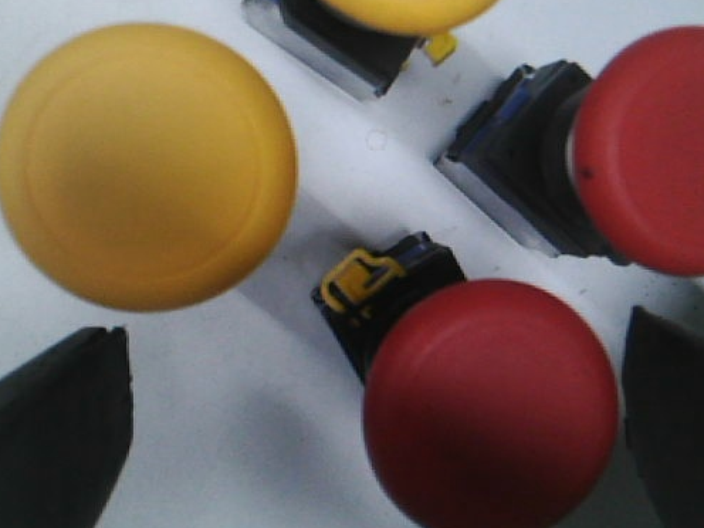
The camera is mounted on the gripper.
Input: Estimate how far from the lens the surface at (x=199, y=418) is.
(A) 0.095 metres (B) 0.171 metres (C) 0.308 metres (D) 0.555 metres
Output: B
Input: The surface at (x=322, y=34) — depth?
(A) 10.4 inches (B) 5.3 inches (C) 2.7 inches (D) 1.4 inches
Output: B
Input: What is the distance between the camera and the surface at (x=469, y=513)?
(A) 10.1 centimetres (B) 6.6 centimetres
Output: A
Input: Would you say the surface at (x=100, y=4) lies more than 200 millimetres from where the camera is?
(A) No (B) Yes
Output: A
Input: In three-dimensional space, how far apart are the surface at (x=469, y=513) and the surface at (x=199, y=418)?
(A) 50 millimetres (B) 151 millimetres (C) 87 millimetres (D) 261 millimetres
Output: C
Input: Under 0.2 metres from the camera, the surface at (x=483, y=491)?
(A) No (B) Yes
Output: B
